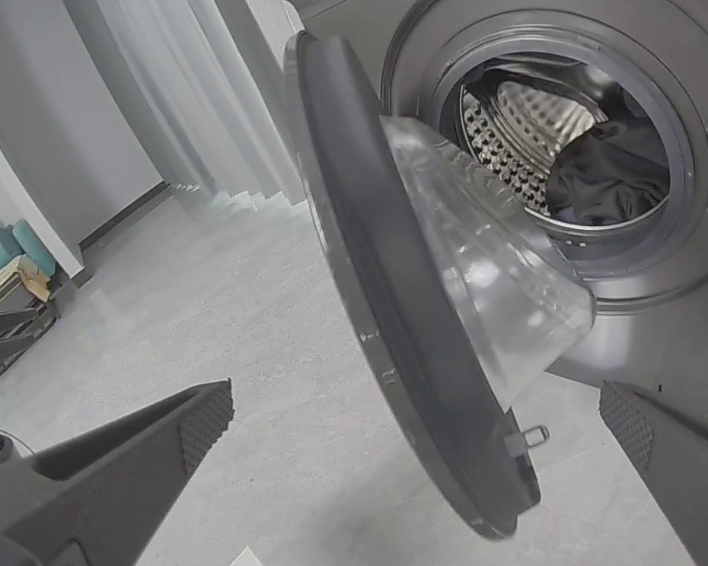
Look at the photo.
**Which sits further from the lens, the dark garment seen at (613, 163) or the drum seen at (504, 131)?**
It would be the drum.

**Estimate, in the real 3D scene, the distance from the dark garment seen at (613, 163) to the surface at (261, 3). Report lengths in inches.**
About 48.4 in.

**Please estimate how far the surface at (191, 523) lies from the drum seen at (504, 131). Report lengths in inches.**
roughly 42.7 in

**Relative to the camera, is the surface at (558, 205) farther off than the surface at (261, 3)? (Y/N)**
N

**What's the z-distance of the surface at (80, 170) from the camera (inches)?**
Roughly 126.7 in from the viewpoint.

**Pick the nearer of the surface at (258, 95) and the surface at (592, 5).**
The surface at (592, 5) is nearer.

**Work out which of the surface at (191, 523) and the surface at (146, 48) is closer to the camera.**
The surface at (191, 523), by the look of it.

